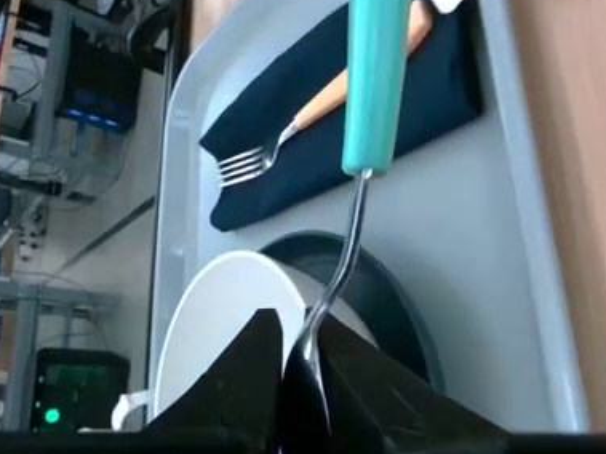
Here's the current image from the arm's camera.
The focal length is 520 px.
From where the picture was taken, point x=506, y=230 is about 23.1 cm away.
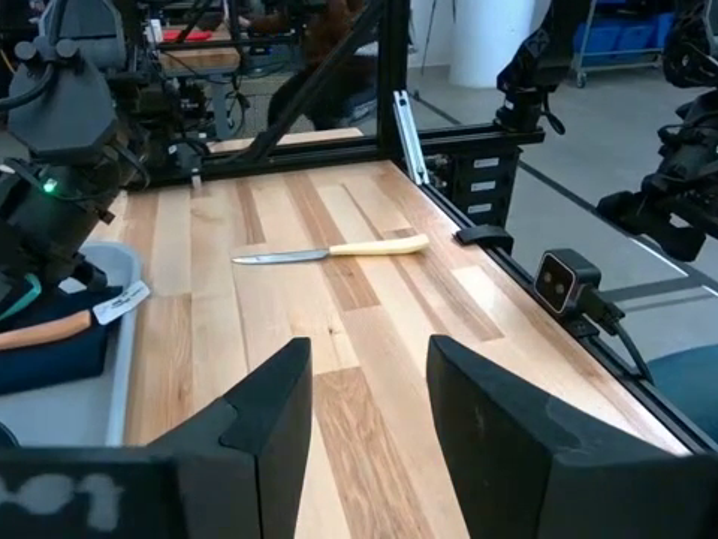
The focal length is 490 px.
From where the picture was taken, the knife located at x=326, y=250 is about 54.1 cm away.
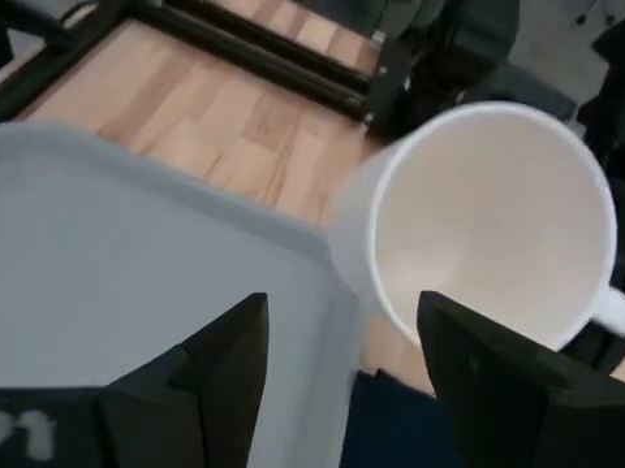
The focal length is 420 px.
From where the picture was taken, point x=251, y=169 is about 41.2 cm away.
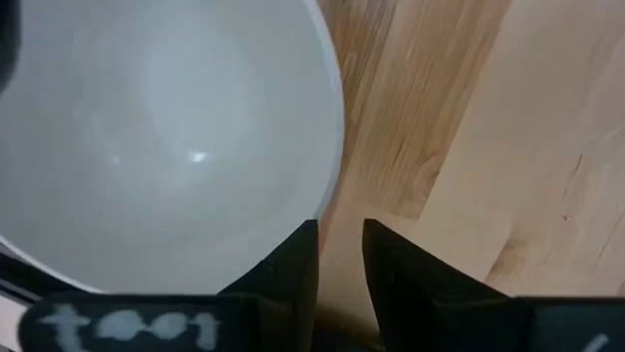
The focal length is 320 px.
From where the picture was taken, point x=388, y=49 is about 14.7 cm away.
